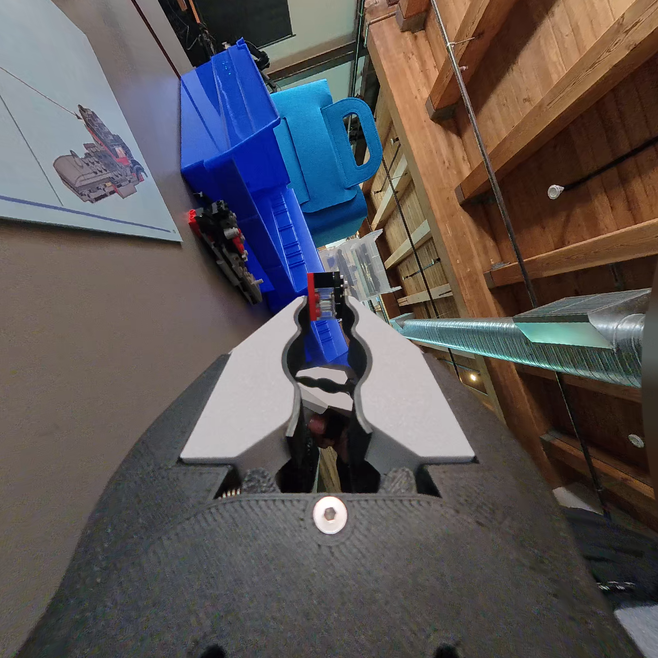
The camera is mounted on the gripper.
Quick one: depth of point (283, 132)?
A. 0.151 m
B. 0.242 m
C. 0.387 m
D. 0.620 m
D
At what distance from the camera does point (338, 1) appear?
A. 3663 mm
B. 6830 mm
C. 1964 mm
A
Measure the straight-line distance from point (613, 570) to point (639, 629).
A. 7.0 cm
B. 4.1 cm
A
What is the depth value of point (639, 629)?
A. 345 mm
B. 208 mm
B
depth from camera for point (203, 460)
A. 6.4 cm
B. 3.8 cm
A
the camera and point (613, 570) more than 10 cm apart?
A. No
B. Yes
B
